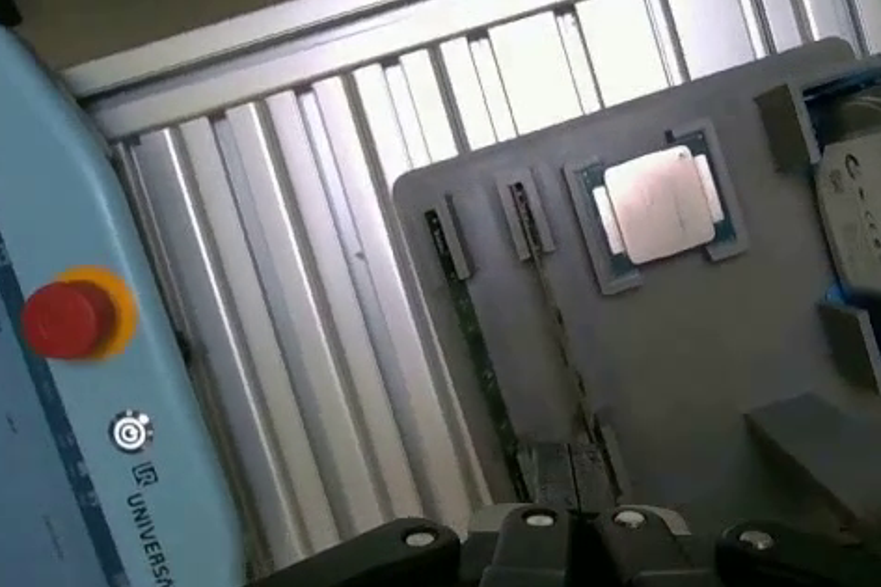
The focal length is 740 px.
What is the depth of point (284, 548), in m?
0.332
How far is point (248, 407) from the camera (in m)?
0.331
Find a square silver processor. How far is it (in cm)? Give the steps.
Pixel: (658, 205)
Edges: (601, 224), (714, 186)
Size in the image = √((714 − 601)² + (224 − 186)²) = 119 px
Actual size ≈ 5.0 cm
Distance from the camera = focal length × actual size / size in the image = 740 × 5.0 / 119 = 31.1 cm
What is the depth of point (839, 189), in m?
0.287
